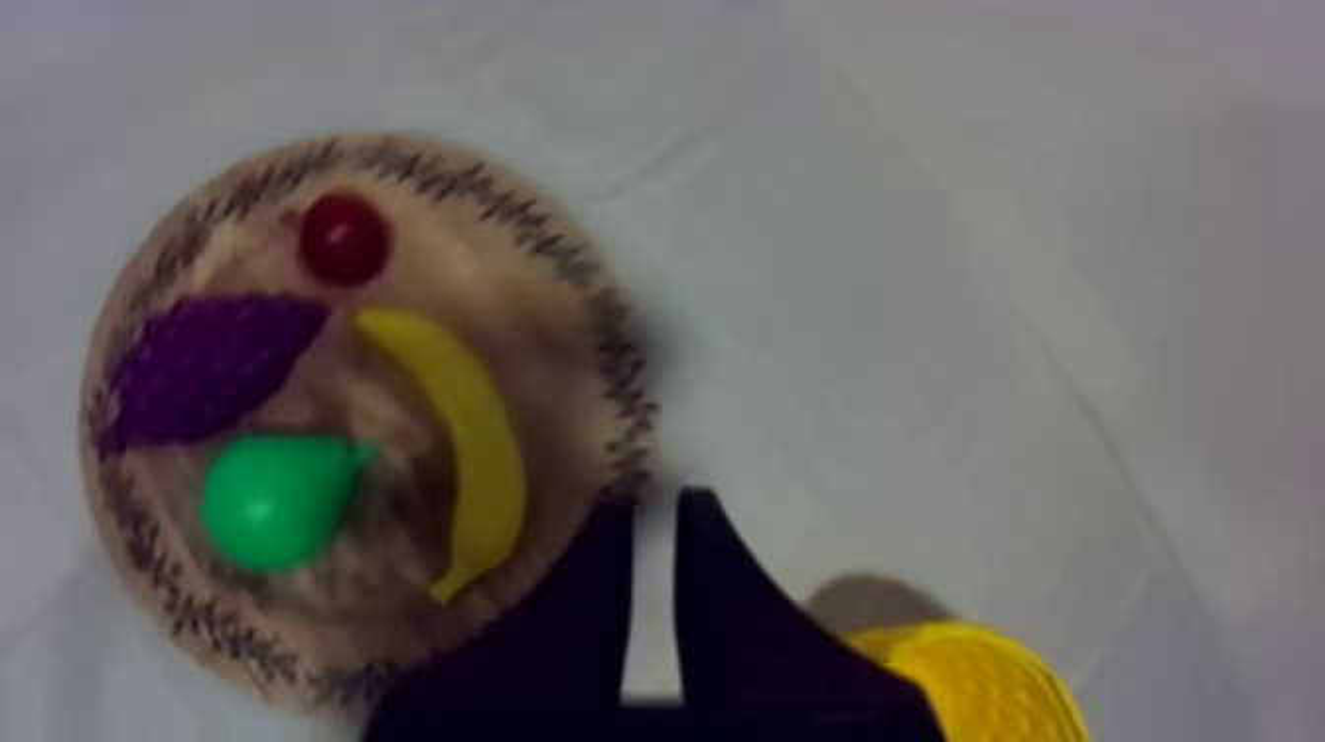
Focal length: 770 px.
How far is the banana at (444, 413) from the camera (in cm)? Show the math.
Real span ~ 12.3 cm
Endpoints: (416, 314), (488, 569)
Span in pixels = sqrt((488 - 416)**2 + (569 - 314)**2) = 265 px
Distance from the camera = focal length * real span / span in pixels = 770 * 12.3 / 265 = 35.7 cm
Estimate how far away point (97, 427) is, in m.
0.300
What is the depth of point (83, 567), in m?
0.289
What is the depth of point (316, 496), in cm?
29.6
